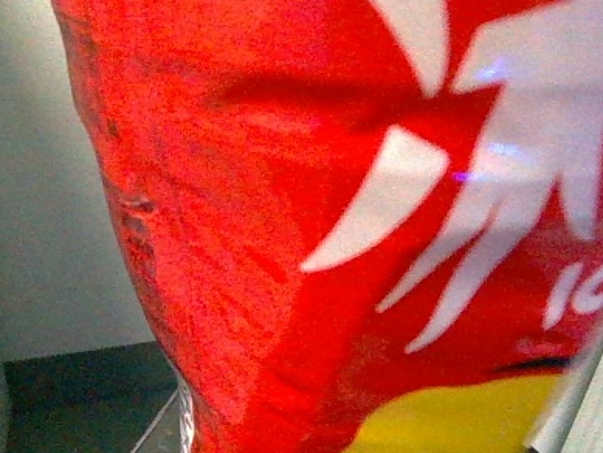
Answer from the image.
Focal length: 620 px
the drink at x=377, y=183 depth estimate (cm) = 5
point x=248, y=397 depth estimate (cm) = 6
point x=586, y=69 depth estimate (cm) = 5
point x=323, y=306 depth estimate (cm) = 6
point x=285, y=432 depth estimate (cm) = 6
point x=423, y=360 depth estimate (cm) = 6
